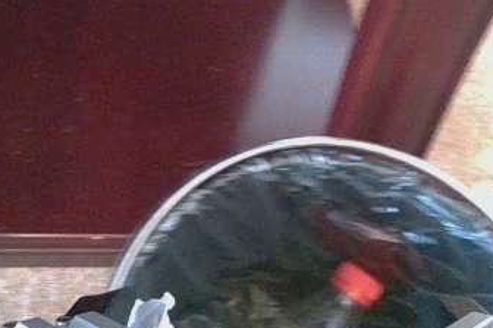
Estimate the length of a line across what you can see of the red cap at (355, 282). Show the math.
True span ≈ 3.7 cm
Edge pixels: (337, 267), (376, 300)
Apparent span = √((376 - 337)² + (300 - 267)²) = 51 px
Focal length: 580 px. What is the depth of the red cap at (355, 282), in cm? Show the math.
Depth = focal length · true span / apparent span = 580 · 3.7 / 51 = 42.1 cm
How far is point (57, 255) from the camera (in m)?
0.496
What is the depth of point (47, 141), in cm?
49.2
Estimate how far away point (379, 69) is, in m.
0.361
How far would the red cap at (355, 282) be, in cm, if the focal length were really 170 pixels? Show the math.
Depth = focal length · true span / apparent span = 170 · 3.7 / 51 = 12.3 cm
